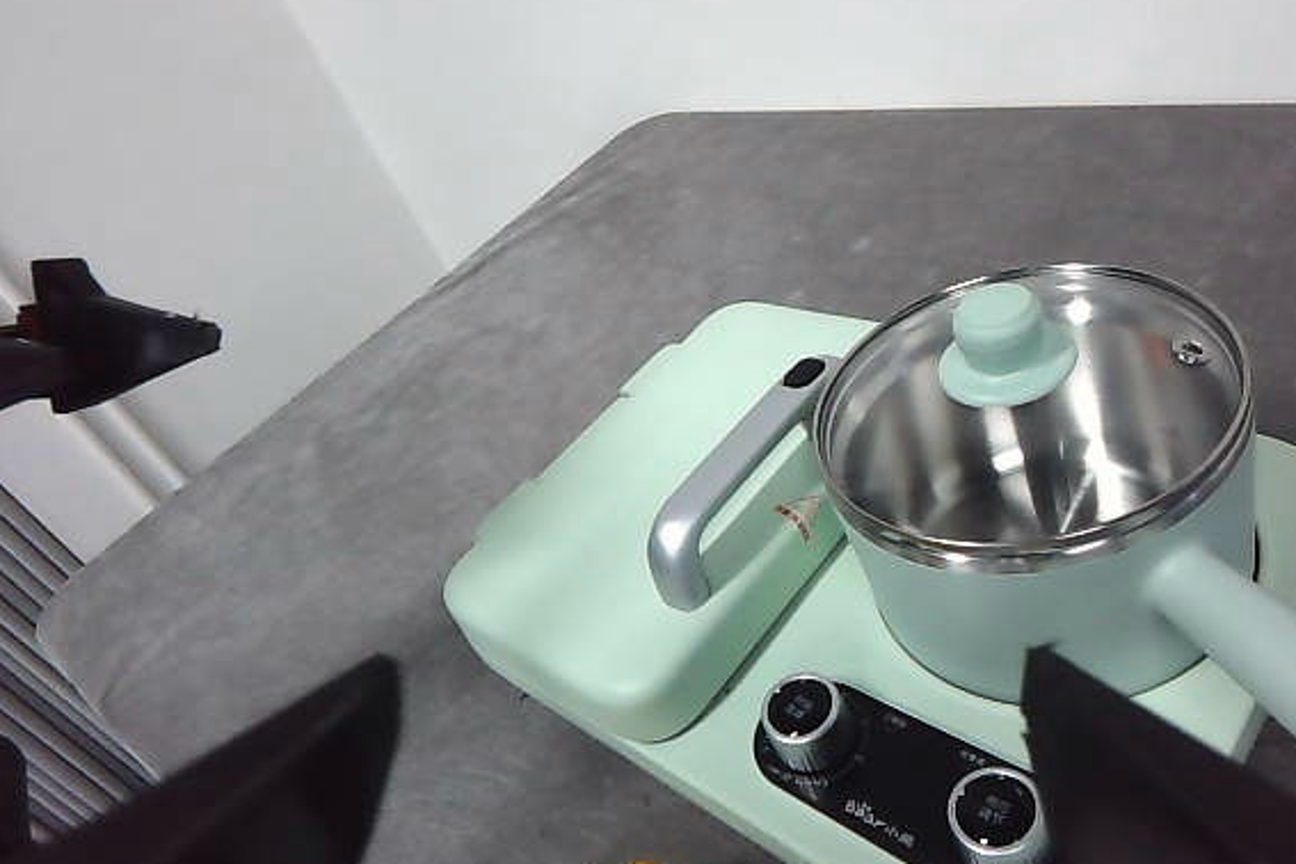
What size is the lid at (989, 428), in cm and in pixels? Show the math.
Actual size: about 15.1 cm
Endpoints: (823, 471), (1246, 362)
Apparent size = sqrt((1246 - 823)^2 + (471 - 362)^2) = 437 px
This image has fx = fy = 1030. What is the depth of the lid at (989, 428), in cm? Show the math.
Depth = focal length * actual size / apparent size = 1030 * 15.1 / 437 = 35.6 cm
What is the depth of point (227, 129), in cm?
140.6
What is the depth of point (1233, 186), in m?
0.674
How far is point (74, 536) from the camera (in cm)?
145.2
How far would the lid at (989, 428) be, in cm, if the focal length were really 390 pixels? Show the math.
Depth = focal length * actual size / apparent size = 390 * 15.1 / 437 = 13.5 cm
